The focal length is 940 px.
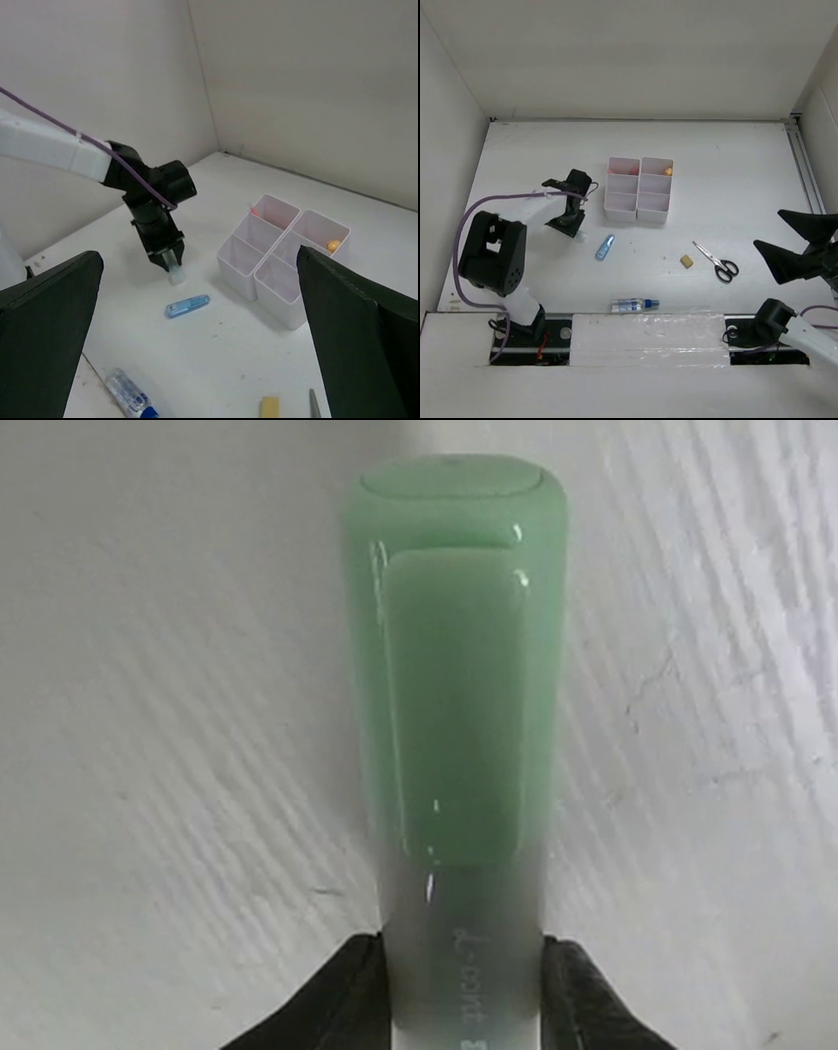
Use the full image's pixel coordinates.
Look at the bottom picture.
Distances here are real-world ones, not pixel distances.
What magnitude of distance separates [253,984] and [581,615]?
88 millimetres

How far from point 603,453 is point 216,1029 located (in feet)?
0.40

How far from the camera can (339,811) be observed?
0.516 feet

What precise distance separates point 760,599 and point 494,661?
6.4 cm

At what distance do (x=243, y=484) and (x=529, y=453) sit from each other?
4.0cm

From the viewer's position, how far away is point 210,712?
15.0cm

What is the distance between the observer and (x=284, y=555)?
141mm

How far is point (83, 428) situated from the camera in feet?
0.44

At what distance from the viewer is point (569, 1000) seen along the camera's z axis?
10.7 cm

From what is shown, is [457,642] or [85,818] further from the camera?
[85,818]

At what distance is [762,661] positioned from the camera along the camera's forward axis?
0.485 feet

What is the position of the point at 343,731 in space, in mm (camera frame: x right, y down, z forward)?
(-12, 0, 152)

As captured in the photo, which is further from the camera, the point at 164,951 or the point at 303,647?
the point at 164,951

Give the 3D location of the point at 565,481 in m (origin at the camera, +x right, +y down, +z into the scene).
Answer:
(0.021, -0.036, 0.137)

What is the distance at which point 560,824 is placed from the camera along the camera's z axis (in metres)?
0.16

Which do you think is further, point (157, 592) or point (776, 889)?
point (776, 889)

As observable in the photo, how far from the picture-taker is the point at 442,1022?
5.36 inches

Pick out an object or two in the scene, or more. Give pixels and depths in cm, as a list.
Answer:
- light green marker (457, 670): 10.0 cm
